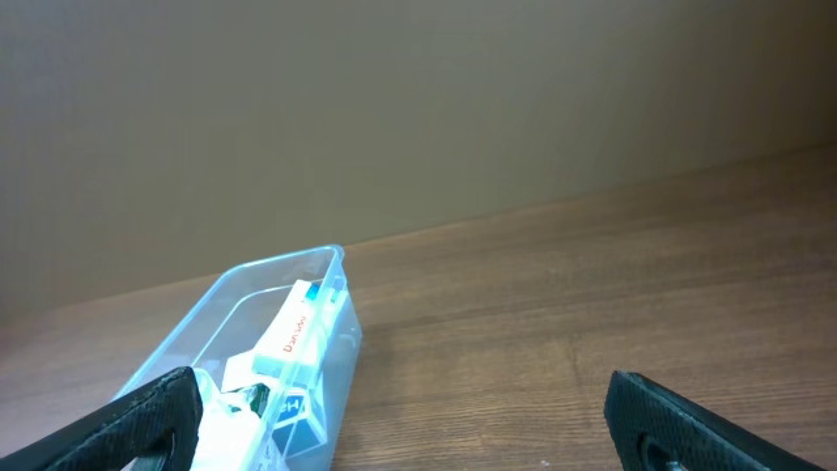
Which side of the fingers is the container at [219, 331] on, and how far over?
[A] 189 millimetres left
[B] 189 millimetres right
=> [A]
What advance is still needed to bring the fingertips level with the container?
[A] 141 millimetres
[B] 256 millimetres
=> [B]
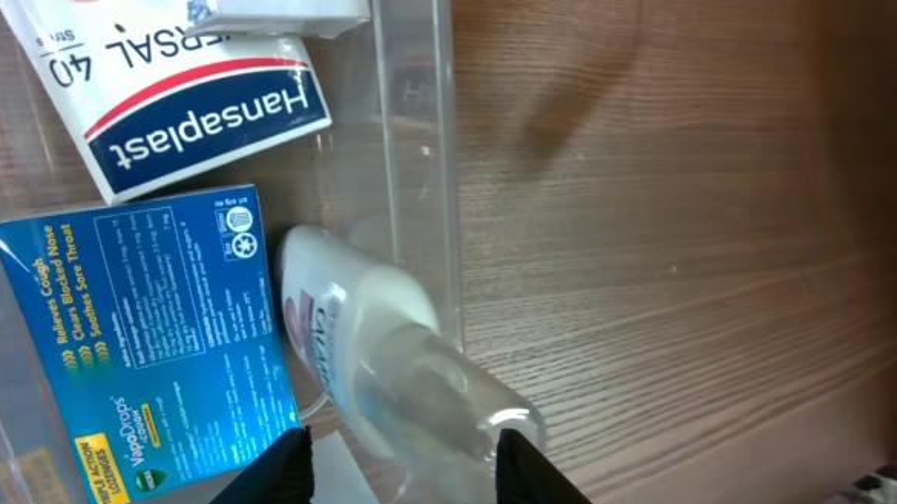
Which side of the fingers is the container at [356, 178] on, and how far over?
[A] 22 millimetres right
[B] 22 millimetres left
=> [B]
What advance is still needed to bring the fingertips level with the bottle?
[A] 50 millimetres
[B] 34 millimetres
[C] 72 millimetres
=> [A]
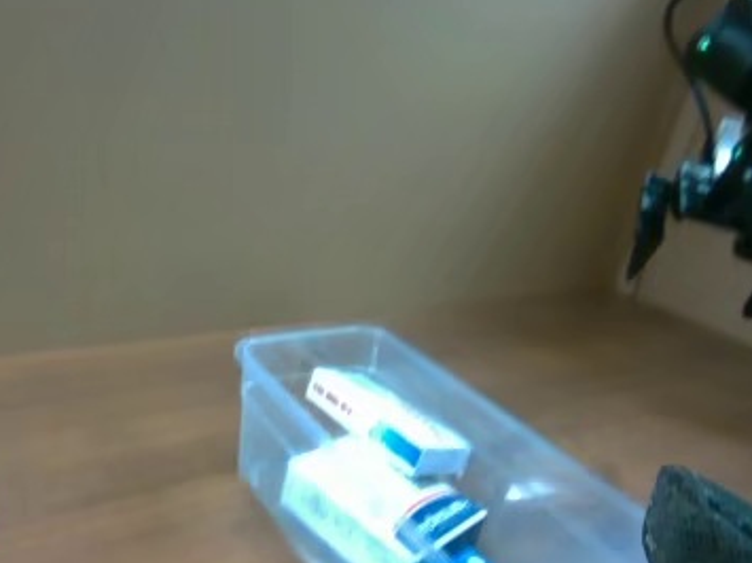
Which side of the fingers is the container at [560, 538] on, and how far over?
[A] 139 millimetres left
[B] 139 millimetres right
=> [B]
What advance is still needed to bring the fingertips level with the container at [560, 538]?
[A] 296 millimetres
[B] 415 millimetres
[C] 583 millimetres
[D] 210 millimetres
=> [D]
